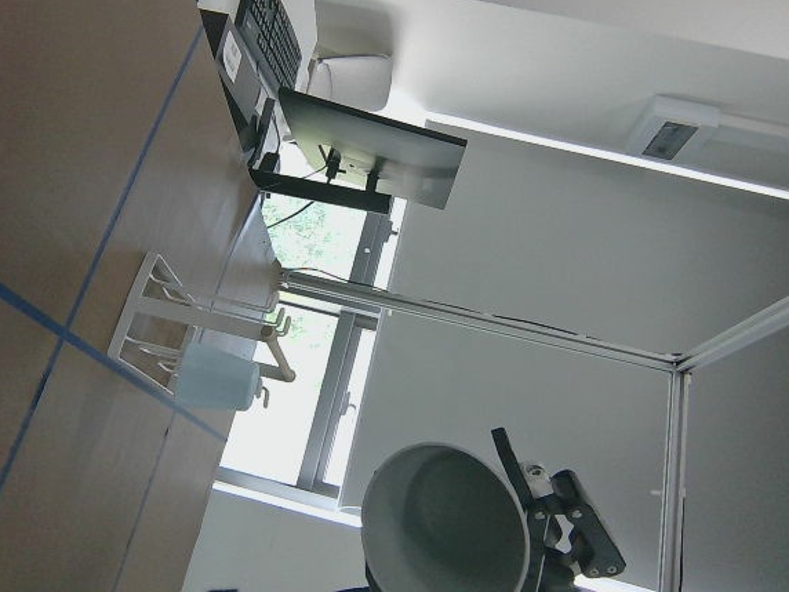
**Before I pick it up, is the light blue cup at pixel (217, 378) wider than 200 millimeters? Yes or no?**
no

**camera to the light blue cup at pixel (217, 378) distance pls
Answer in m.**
0.72 meters

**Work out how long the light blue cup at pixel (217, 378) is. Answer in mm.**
98 millimeters

